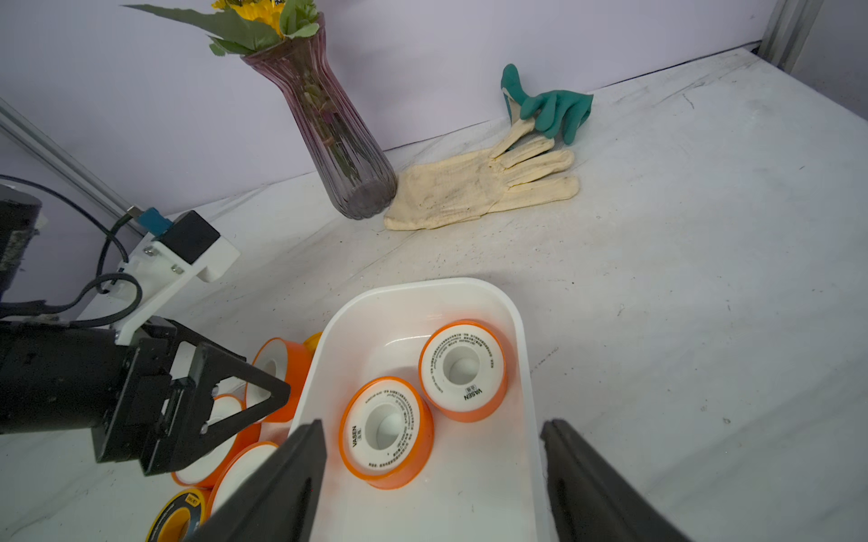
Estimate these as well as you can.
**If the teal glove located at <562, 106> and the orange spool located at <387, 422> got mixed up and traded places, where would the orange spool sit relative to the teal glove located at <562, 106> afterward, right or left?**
Right.

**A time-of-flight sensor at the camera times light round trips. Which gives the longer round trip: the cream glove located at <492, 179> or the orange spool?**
The cream glove.

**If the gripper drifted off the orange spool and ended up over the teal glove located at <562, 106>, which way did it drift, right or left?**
Right.

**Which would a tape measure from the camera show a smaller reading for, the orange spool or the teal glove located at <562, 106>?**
The orange spool.

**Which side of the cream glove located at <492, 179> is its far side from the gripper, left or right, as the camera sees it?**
Right.

